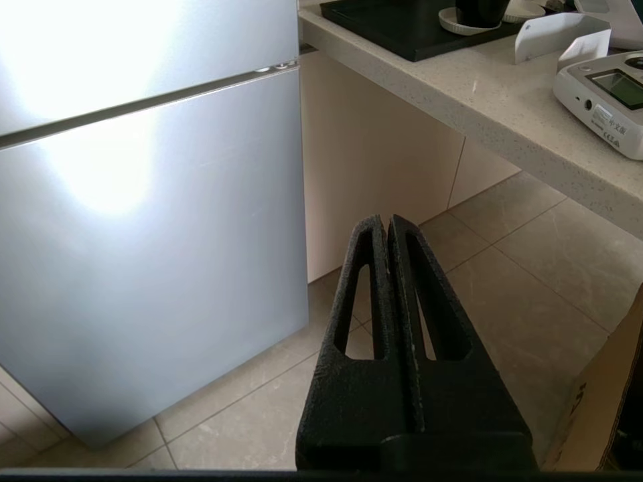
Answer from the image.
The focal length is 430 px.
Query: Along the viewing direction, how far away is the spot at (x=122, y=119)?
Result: The spot at (x=122, y=119) sits 64.0cm from the camera.
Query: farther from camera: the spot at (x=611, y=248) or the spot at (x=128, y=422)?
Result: Comparing the spot at (x=611, y=248) with the spot at (x=128, y=422), the object at greater depth is the spot at (x=611, y=248).
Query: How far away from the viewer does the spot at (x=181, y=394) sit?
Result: Relative to the camera, the spot at (x=181, y=394) sits at a depth of 111.7cm.
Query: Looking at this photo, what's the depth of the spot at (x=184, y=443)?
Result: The distance from the camera to the spot at (x=184, y=443) is 108.5cm.
